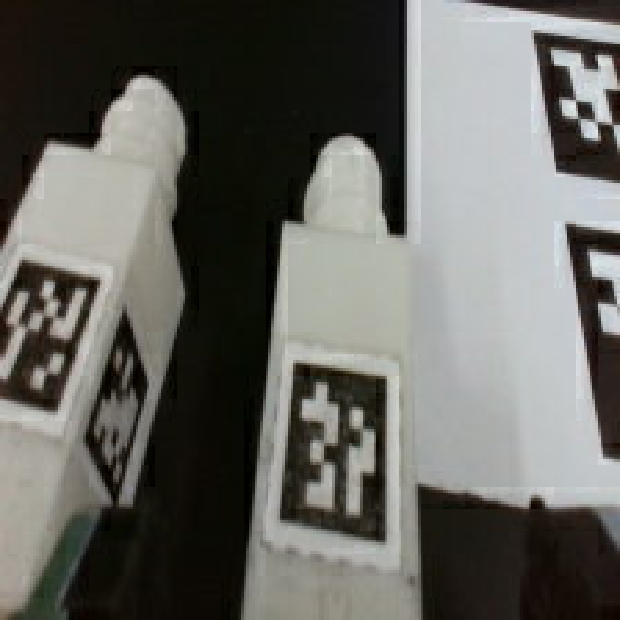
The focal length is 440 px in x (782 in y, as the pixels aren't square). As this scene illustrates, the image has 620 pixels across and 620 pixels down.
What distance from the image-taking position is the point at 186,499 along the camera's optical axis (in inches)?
4.38

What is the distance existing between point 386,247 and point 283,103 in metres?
0.078

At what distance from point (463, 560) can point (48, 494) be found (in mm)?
90

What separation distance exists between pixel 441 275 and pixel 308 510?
75 mm

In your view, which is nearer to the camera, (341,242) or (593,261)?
(341,242)

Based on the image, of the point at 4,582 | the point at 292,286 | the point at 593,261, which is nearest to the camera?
the point at 4,582

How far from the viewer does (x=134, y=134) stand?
121 millimetres

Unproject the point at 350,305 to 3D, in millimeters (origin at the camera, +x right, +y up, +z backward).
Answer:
(8, 0, -96)

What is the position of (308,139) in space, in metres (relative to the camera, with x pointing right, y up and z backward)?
(-0.002, 0.034, -0.158)

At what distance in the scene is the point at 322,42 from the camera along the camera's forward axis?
0.179m

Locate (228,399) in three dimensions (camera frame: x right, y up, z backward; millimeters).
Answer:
(-24, -15, -121)

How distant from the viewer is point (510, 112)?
0.164 meters

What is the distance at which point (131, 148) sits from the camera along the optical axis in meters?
0.119

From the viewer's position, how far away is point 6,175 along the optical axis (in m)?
0.151

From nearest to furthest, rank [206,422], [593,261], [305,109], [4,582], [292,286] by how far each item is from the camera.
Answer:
1. [4,582]
2. [292,286]
3. [206,422]
4. [593,261]
5. [305,109]

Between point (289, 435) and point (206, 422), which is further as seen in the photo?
point (206, 422)

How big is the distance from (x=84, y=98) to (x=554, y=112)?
17.7 centimetres

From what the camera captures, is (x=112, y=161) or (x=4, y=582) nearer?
(x=4, y=582)

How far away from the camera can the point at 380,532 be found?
7.8 cm

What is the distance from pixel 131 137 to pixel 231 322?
40 mm

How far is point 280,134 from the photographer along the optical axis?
0.159 meters

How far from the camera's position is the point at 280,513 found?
7.9cm
